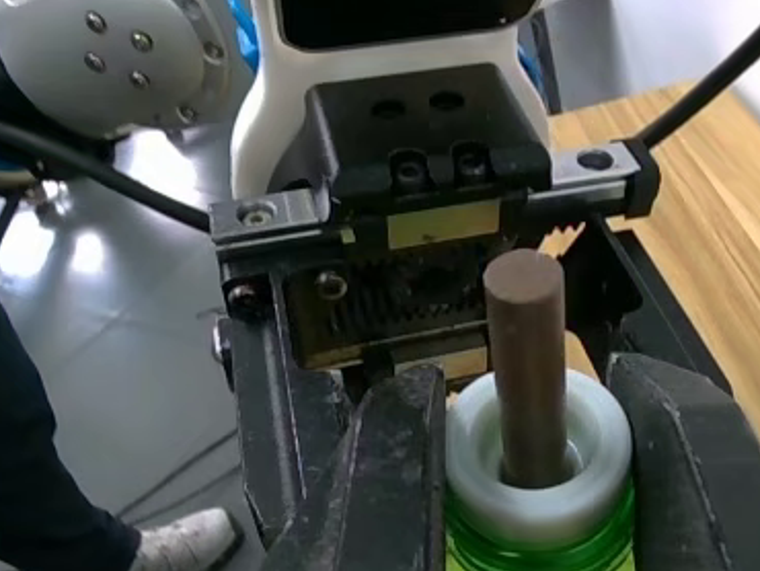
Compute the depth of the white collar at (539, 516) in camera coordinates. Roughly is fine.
8 cm
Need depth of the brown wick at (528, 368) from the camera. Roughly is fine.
8 cm
